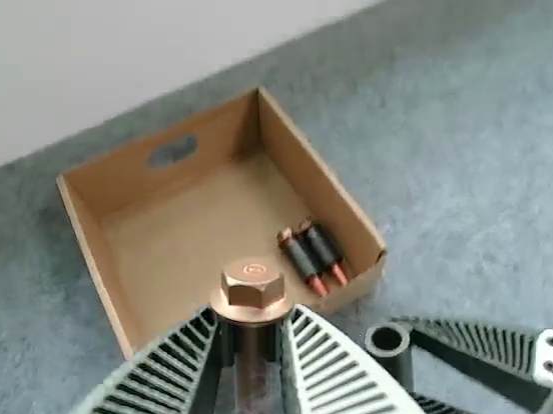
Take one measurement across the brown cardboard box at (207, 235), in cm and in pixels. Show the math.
Physical size ≈ 18.3 cm
Edges: (95, 283), (337, 181)
Apparent size = sqrt((337 - 95)^2 + (283 - 181)^2) = 263 px
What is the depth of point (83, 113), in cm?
44.7
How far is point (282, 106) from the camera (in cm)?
46.9
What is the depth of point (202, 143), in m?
0.40
